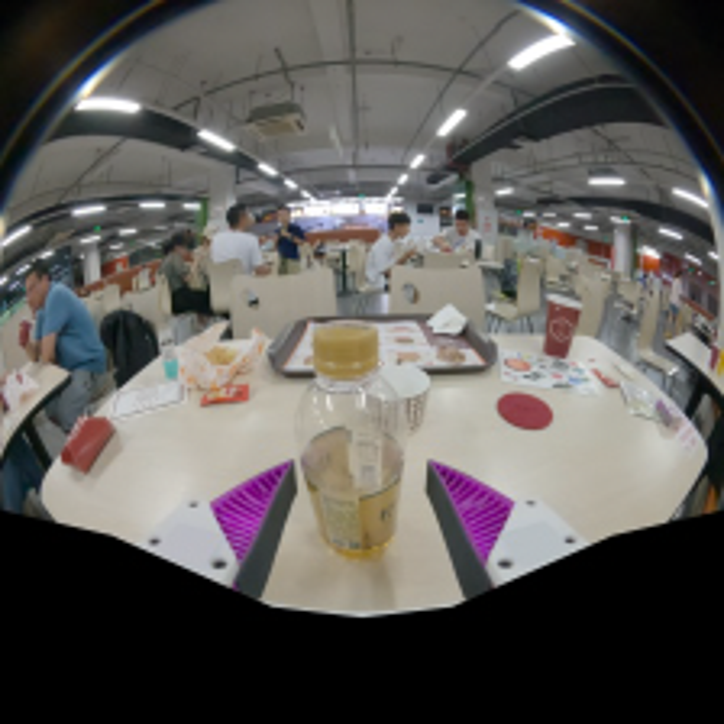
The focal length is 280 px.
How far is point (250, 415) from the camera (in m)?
0.366
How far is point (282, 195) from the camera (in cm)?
691.0
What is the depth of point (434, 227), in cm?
706.4
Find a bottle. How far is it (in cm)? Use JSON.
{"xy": [350, 425], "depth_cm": 12.2}
